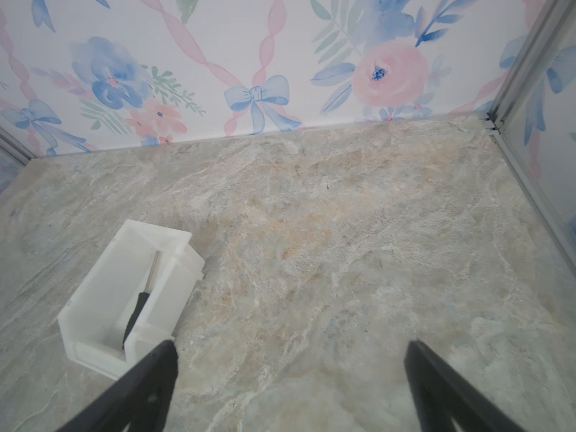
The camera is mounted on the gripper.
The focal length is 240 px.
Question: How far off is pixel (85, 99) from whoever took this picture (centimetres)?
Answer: 55.8 centimeters

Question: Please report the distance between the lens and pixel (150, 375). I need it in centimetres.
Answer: 7.8 centimeters

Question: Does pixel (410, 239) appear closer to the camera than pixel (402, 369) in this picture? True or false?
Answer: false

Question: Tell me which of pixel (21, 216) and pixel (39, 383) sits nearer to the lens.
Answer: pixel (39, 383)

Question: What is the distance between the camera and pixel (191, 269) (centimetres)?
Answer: 36.2 centimeters

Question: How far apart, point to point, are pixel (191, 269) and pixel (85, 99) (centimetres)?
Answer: 48.6 centimeters

